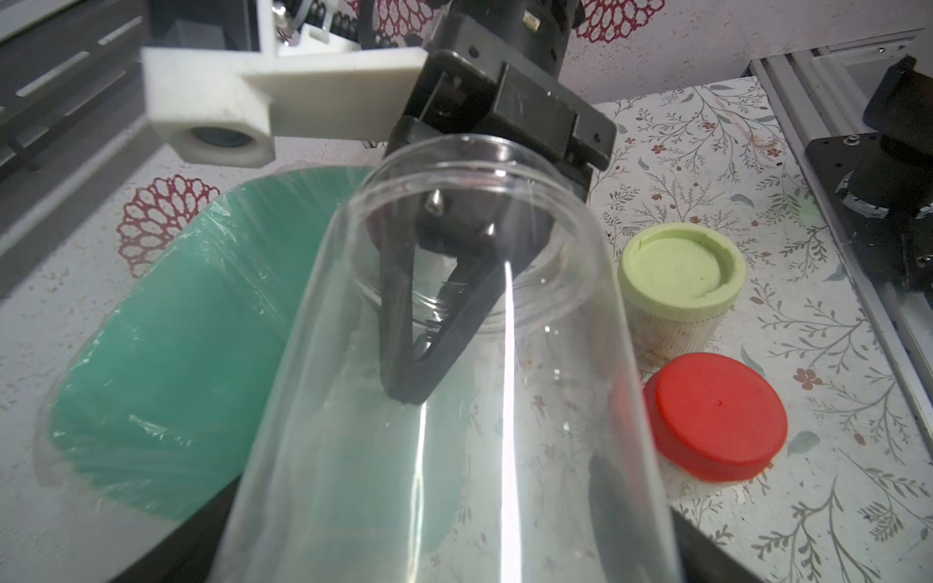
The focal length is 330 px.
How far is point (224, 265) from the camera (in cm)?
27.1
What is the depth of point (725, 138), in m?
0.450
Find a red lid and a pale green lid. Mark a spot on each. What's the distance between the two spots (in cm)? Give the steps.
Red lid: at (717, 416), depth ≈ 19.7 cm
Pale green lid: at (682, 270), depth ≈ 25.2 cm
Offset across the image ≈ 8.8 cm
Depth offset = 25.2 − 19.7 = 5.5 cm
Distance = √(offset across the image² + depth offset²) = √(8.8² + 5.5²) = 10.4 cm
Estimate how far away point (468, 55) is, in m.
0.094
